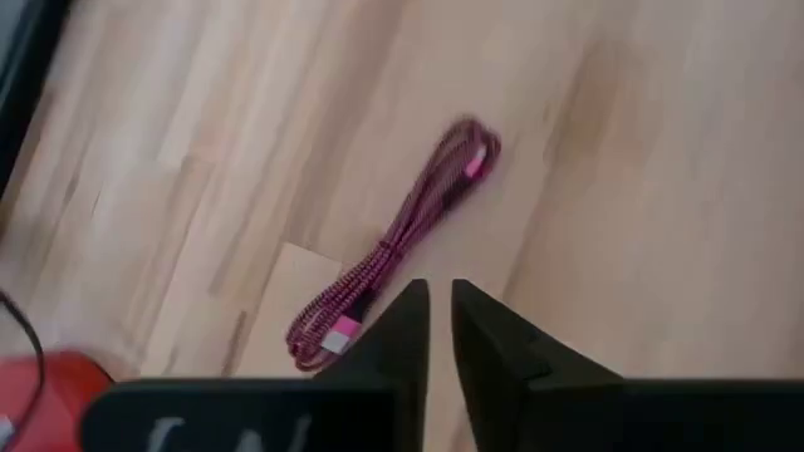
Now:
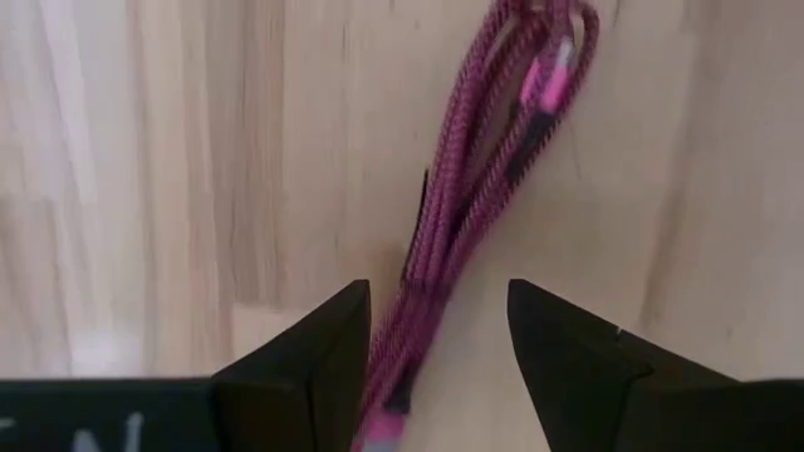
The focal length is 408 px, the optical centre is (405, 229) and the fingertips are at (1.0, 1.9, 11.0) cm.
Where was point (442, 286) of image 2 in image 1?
[398, 250]
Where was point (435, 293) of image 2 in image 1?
[393, 252]
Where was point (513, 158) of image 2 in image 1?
[447, 194]
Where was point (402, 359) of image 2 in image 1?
[364, 283]
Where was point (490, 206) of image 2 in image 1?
[430, 217]
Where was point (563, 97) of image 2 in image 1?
[477, 171]
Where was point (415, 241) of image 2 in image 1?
[390, 227]
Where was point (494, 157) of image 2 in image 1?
[438, 194]
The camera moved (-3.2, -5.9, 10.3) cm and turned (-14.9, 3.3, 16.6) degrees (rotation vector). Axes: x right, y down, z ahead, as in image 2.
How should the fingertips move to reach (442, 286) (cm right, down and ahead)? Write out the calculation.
In image 1: (398, 250)
Lens distortion: small
With the camera's turn undone = (398, 250) rotated by (14.9, -3.3, -16.6) degrees = (365, 149)
Shift in y = 149 - 286 = -137 px
Pixels from centre = 149 - 229 = -80 px
Depth = (focal length · move down - pixels from centre · move ahead) / shift = (408 · (-5.9) - (-80) · 10.3) / (-137) = (-2407.2 - (-824)) / (-137) = -1583.2 / (-137) = 11.6 cm
Right of the camera = (x - centre x) · depth / focal length = (442 - 405) · 11.6 / 408 = 1.1 cm
Down from the camera = (y - centre y) · depth / focal length = (286 - 229) · 11.6 / 408 = 1.6 cm
Offset = (right, down, depth) - fingertips = (1.1, 1.6, 11.6) - (1.0, 1.9, 11.0) = (0.1, -0.3, 0.6) cm
Would the fingertips close on that exact spot? maybe
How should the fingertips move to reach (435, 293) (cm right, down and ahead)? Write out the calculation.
In image 1: (393, 252)
Lens distortion: small
With the camera's turn undone = (393, 252) rotated by (14.9, -3.3, -16.6) degrees = (361, 152)
Shift in y = 152 - 293 = -141 px
Pixels from centre = 152 - 229 = -77 px
Depth = (focal length · move down - pixels from centre · move ahead) / shift = (408 · (-5.9) - (-77) · 10.3) / (-141) = (-2407.2 - (-793.1)) / (-141) = -1614.1 / (-141) = 11.4 cm
Right of the camera = (x - centre x) · depth / focal length = (435 - 405) · 11.4 / 408 = 0.8 cm
Down from the camera = (y - centre y) · depth / focal length = (293 - 229) · 11.4 / 408 = 1.8 cm
Offset = (right, down, depth) - fingertips = (0.8, 1.8, 11.4) - (1.0, 1.9, 11.0) = (-0.2, -0.1, 0.4) cm
Would the fingertips close on that exact spot? maybe
